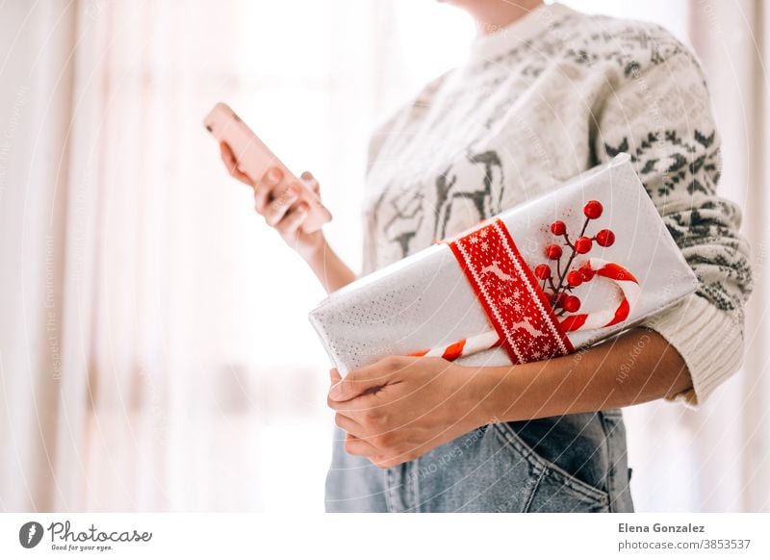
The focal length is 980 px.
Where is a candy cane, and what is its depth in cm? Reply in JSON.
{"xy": [567, 322], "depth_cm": 83.9}
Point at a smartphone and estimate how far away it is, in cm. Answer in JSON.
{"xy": [260, 159], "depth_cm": 92.9}
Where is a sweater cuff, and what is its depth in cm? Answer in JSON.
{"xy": [701, 343], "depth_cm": 84.1}
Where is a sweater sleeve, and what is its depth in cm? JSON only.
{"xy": [685, 207], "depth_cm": 83.7}
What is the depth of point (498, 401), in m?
0.845
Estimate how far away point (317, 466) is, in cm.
98.4
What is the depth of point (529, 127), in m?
0.879
